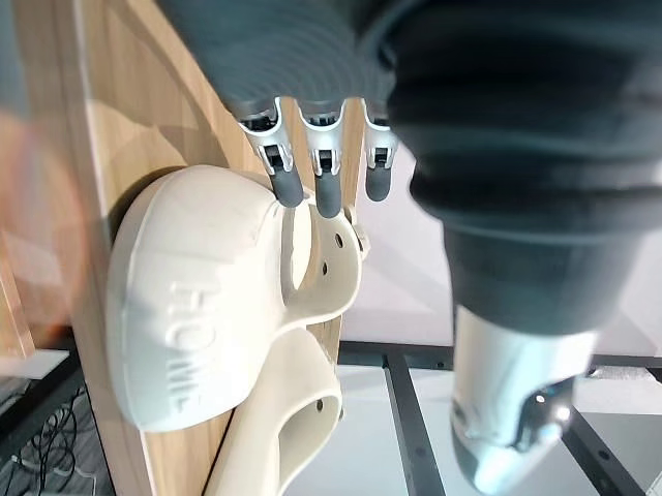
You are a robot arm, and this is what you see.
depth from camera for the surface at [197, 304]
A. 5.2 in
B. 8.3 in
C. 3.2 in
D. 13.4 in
C
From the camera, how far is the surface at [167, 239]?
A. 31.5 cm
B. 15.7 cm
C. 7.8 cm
C
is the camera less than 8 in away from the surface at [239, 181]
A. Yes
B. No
A
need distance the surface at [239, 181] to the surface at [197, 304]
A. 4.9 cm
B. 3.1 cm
A
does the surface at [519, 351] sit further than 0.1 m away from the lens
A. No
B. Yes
A
